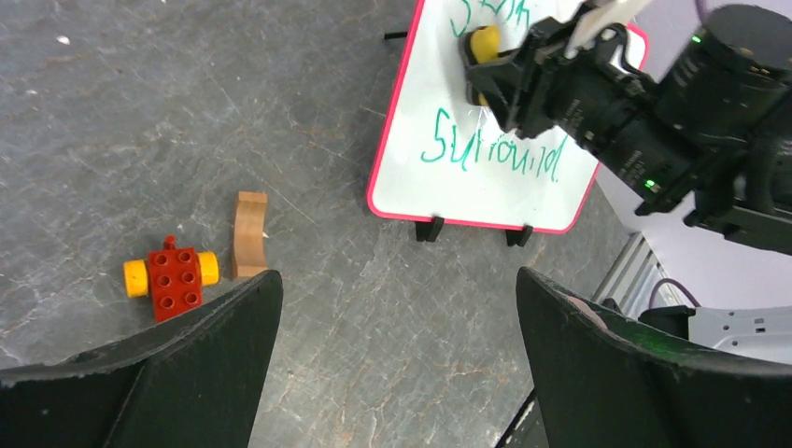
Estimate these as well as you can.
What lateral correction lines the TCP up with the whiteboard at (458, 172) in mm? 64 right
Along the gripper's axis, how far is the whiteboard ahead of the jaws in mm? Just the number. 241
